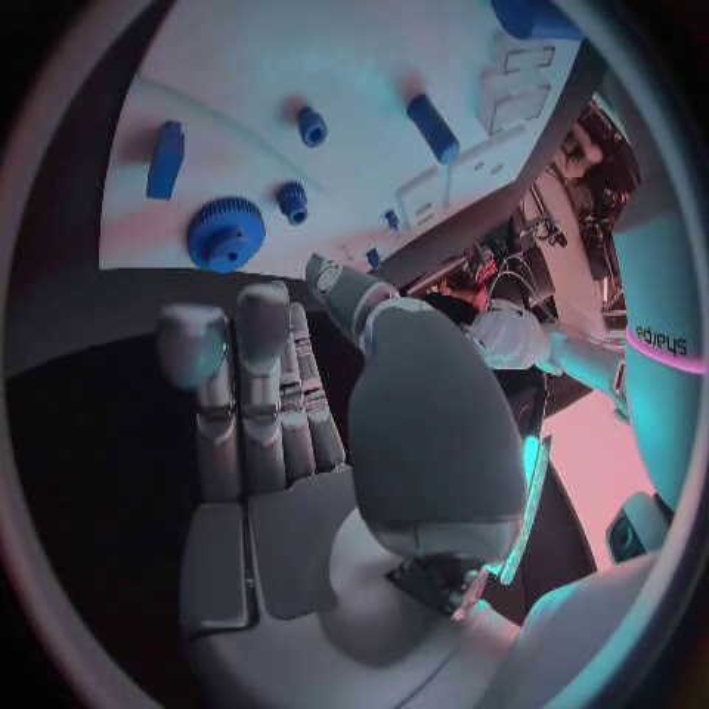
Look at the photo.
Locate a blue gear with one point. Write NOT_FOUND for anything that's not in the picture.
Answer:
(225, 232)
